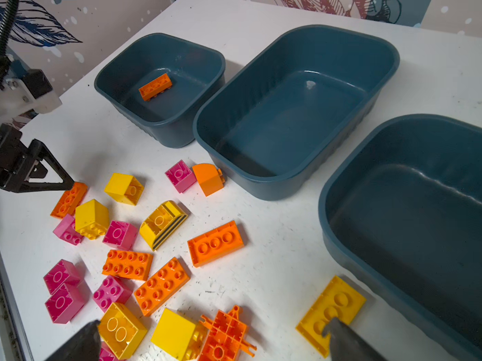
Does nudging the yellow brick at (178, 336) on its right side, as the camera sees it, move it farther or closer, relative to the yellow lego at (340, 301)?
farther

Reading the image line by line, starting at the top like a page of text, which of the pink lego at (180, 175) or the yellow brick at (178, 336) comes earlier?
the pink lego

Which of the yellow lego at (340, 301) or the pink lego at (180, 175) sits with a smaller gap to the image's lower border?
the yellow lego

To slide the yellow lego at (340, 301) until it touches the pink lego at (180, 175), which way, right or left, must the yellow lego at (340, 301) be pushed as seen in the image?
left

